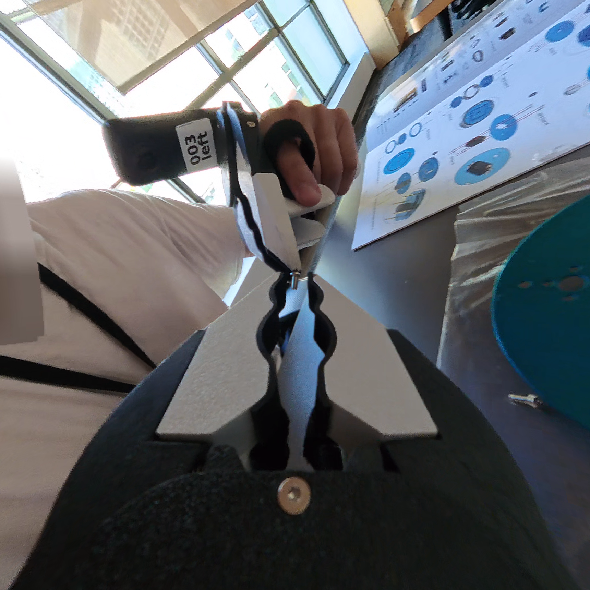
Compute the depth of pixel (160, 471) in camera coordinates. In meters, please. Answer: Roughly 0.056 m.
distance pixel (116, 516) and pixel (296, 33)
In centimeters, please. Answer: Roughly 458.0 cm.
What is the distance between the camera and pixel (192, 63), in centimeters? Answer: Roughly 223.4 cm.
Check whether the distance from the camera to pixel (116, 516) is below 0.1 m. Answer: Yes.
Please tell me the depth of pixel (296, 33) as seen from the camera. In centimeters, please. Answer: Roughly 340.1 cm.
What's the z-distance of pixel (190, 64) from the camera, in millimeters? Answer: Roughly 2224 mm.
